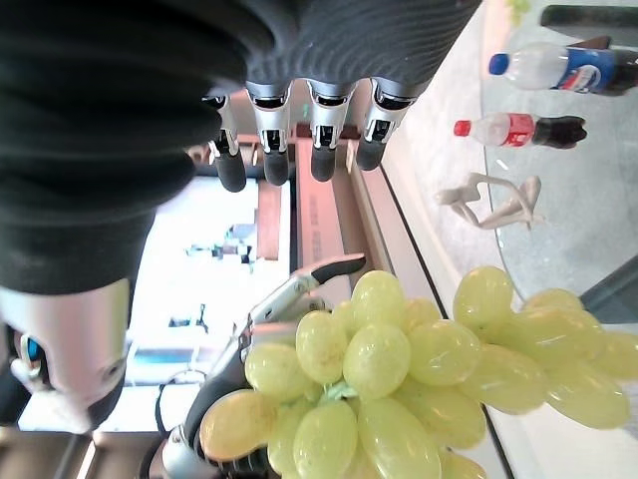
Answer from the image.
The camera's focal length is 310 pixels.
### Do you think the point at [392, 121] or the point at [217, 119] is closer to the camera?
Closer: the point at [217, 119]

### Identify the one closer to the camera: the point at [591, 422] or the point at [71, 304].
That would be the point at [71, 304].

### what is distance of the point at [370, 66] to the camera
The camera is 74 mm from the point at [370, 66].

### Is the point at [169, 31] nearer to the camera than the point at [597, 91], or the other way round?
The point at [169, 31] is in front.

